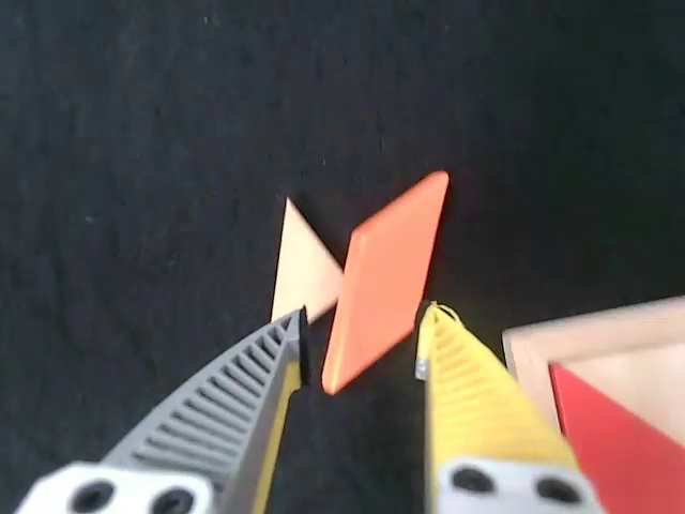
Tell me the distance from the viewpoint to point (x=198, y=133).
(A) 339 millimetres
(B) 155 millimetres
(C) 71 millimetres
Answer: (B)
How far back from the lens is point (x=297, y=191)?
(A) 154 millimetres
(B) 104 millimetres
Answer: (A)
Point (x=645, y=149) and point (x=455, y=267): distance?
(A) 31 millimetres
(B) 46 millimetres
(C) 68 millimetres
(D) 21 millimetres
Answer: (C)
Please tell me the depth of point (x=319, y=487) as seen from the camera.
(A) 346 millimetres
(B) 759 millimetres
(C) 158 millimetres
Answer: (C)
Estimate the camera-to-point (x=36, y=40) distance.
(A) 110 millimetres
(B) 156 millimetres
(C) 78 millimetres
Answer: (B)
